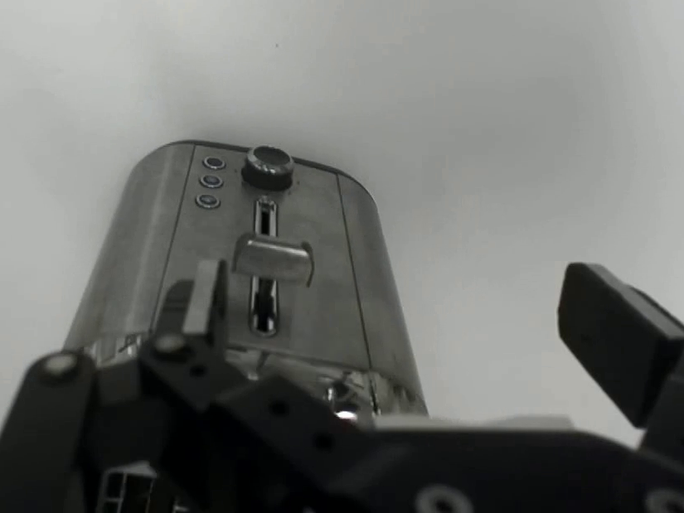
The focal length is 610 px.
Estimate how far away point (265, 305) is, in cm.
23.9
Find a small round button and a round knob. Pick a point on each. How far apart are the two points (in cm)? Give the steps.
Small round button: pixel (207, 200), depth ≈ 29.8 cm
Round knob: pixel (270, 163), depth ≈ 32.1 cm
Gap across the image ≈ 3.7 cm
Depth gap = 32.1 - 29.8 = 2.3 cm
Straight-line distance = √(gap across the image² + depth gap²) = √(3.7² + 2.3²) = 4.4 cm
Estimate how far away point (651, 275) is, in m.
0.401
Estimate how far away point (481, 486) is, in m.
0.084
